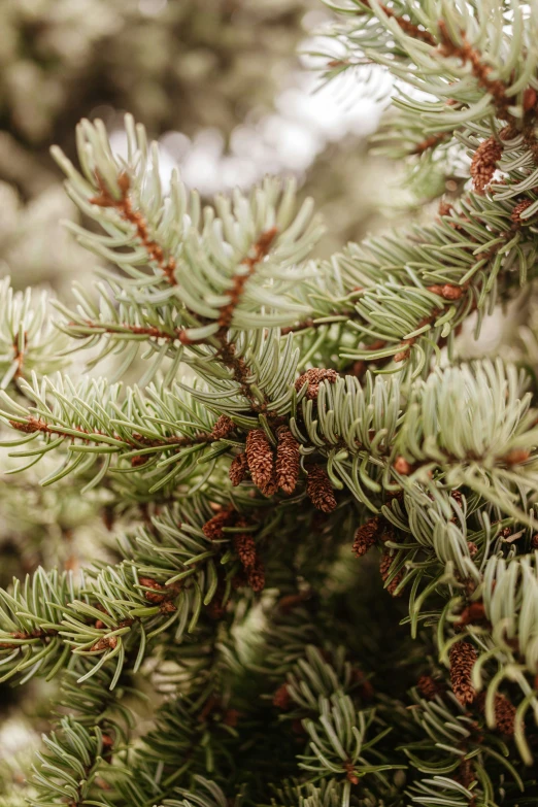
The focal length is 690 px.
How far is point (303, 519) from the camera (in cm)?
34.8
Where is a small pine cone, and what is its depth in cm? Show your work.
Location: (287, 461)
Opposite edges: (287, 427), (288, 493)
Size in pixels = √((288 - 287)² + (493 - 427)²) = 66 px
True size ≈ 2.5 cm
Depth = focal length × true size / size in pixels = 690 × 2.5 / 66 = 26.1 cm
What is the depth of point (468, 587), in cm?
24.4
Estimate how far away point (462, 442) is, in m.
0.226
